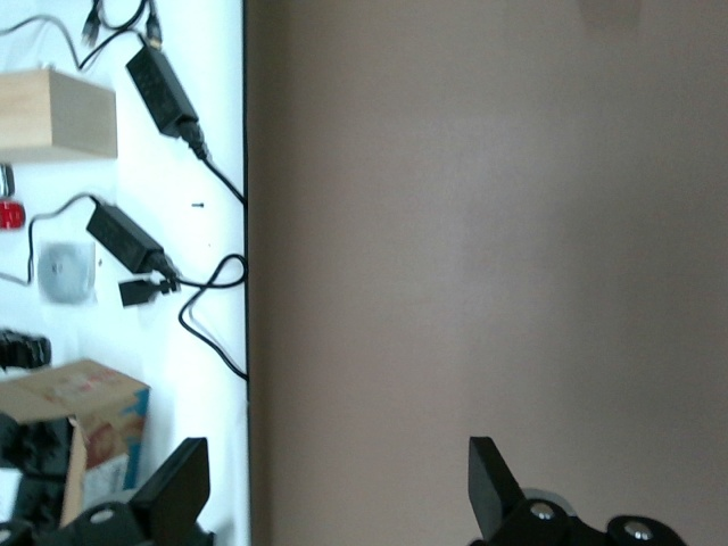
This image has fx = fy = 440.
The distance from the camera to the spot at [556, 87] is 41.4 centimeters.
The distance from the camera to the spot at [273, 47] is 51.3 centimeters.
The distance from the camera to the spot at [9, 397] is 53.8 centimeters.
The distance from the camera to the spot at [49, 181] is 65.9 centimeters.
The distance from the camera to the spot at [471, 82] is 43.9 centimeters.
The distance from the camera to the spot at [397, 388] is 49.3 centimeters.
